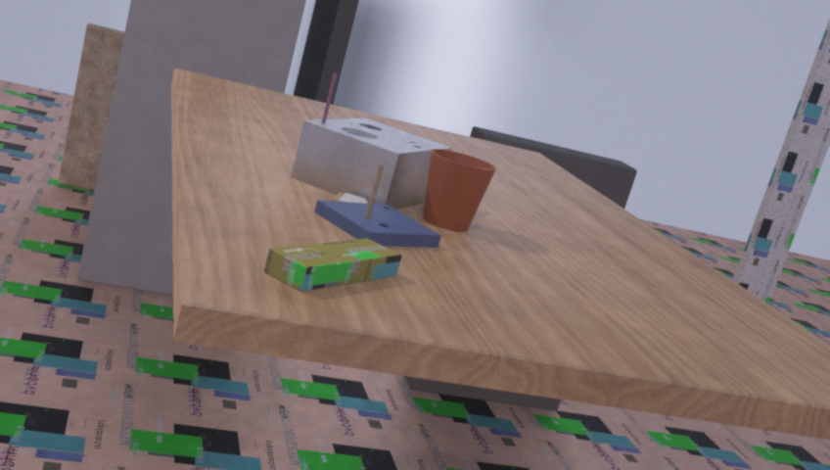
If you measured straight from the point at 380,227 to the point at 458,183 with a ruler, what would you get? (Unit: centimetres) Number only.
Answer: 13.7
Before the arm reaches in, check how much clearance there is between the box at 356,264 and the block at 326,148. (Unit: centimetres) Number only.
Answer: 19.3
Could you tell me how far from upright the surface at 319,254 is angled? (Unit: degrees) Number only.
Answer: 90
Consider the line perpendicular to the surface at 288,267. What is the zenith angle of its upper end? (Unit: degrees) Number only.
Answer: 90
